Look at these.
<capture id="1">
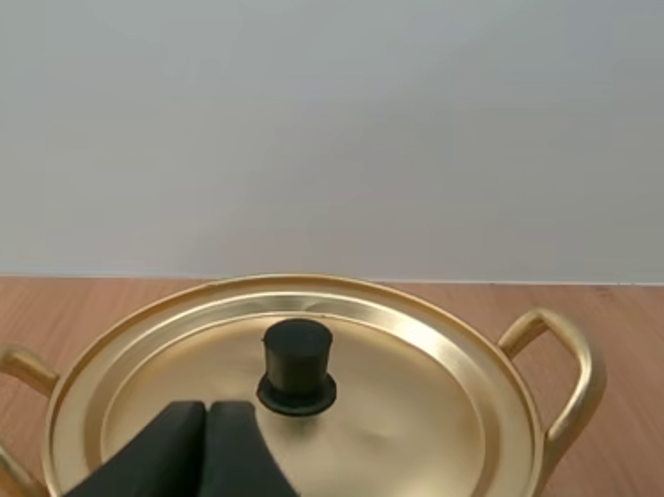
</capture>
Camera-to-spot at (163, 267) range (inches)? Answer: 17.6
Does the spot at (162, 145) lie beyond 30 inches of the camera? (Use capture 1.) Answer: No
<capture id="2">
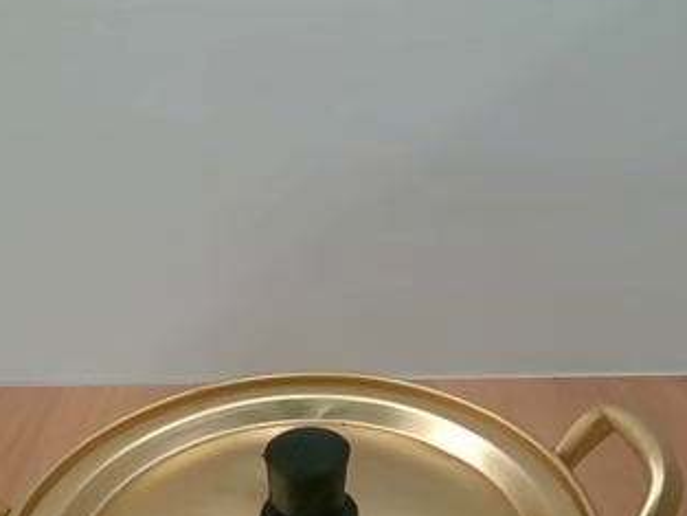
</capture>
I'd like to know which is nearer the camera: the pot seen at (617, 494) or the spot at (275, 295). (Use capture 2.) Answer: pot seen at (617, 494)
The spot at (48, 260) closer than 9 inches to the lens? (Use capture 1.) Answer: No
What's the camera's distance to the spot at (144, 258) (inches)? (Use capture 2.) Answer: 16.4
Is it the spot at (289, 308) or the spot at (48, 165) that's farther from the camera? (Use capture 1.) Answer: spot at (48, 165)
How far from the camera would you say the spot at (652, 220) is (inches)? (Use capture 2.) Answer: 16.4
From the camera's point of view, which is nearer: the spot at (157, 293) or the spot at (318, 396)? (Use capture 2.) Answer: spot at (318, 396)
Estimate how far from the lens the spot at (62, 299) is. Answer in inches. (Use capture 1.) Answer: 16.5
